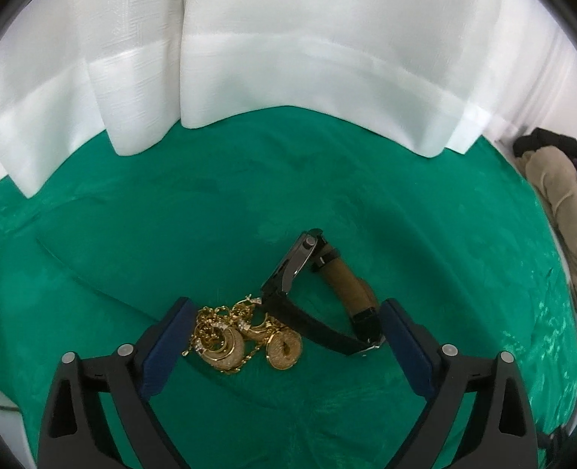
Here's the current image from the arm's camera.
Input: For my depth test, please say which of the point at (145,328) and the point at (327,144) is the farther object.
Output: point at (327,144)
Input: Q: distance between the point at (145,328) and the point at (446,186)? I need it in mm.
Output: 305
Input: Which one is closer to the lens, the point at (281,76) or the point at (110,253), in this image?
Output: point at (110,253)
Input: How far is the point at (446,186) from me, looking through this camera? I need it in mm.
Output: 221
Input: Could you work out the distance between the point at (327,144) and the point at (281,76)? I need it in mm.
Output: 80
